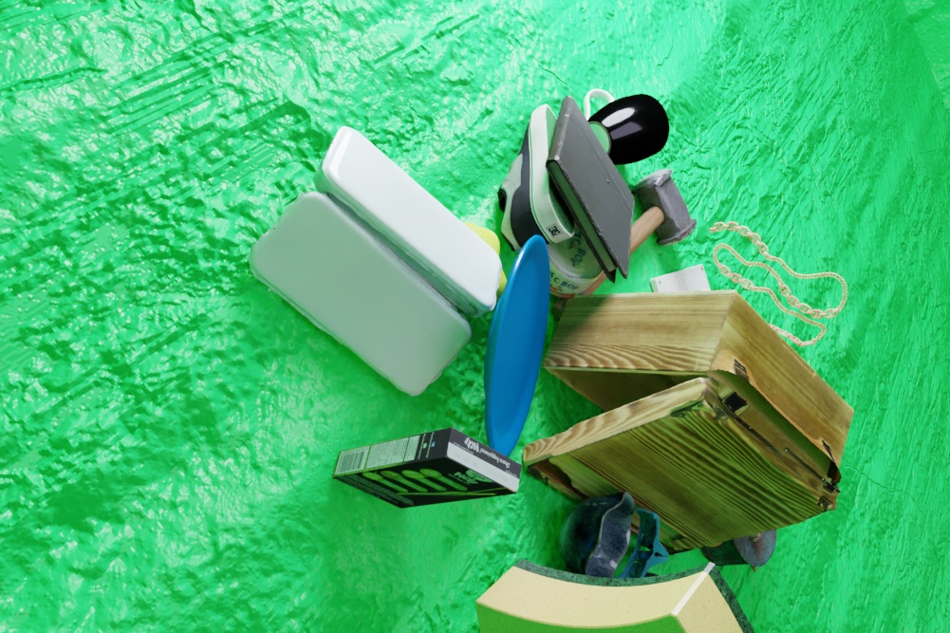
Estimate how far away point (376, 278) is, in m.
0.744
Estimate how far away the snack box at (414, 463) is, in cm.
73.1
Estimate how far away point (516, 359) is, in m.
0.848
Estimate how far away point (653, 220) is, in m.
1.086
